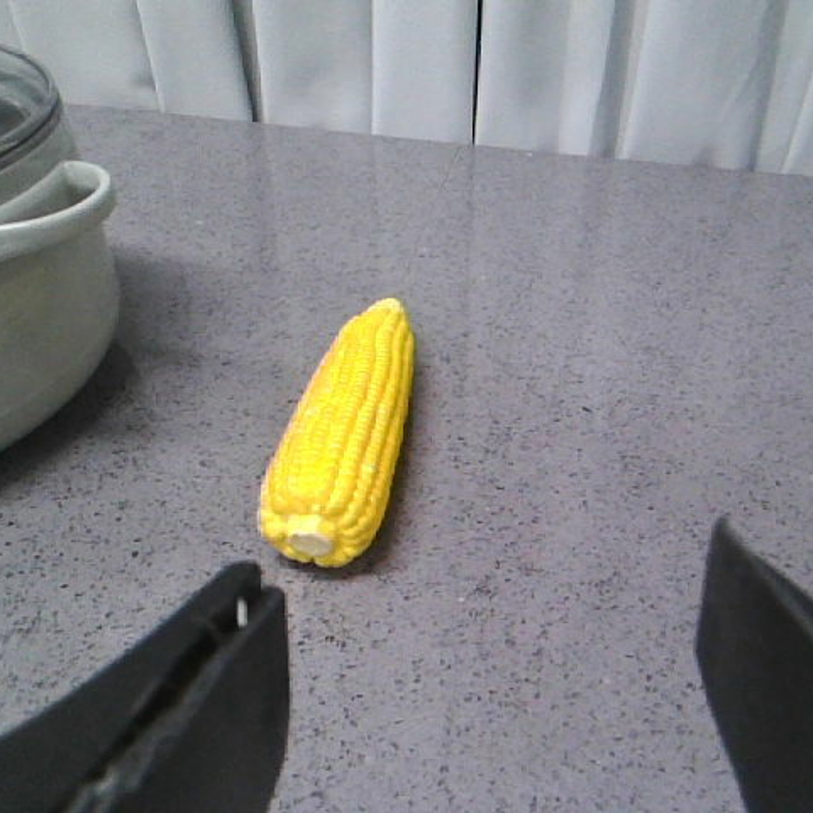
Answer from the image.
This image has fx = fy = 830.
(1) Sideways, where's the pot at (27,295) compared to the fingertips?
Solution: Left: 190 mm.
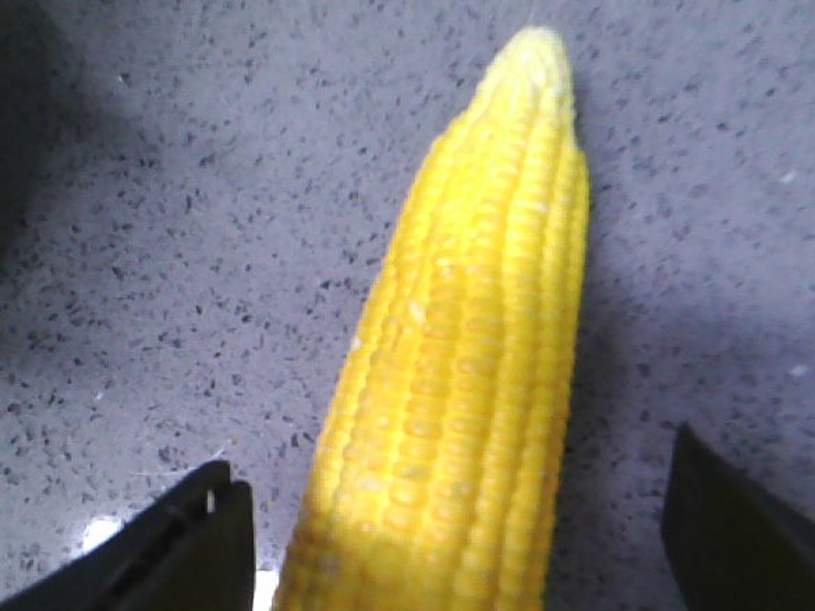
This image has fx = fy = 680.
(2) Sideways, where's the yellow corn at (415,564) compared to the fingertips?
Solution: Left: 7 mm.
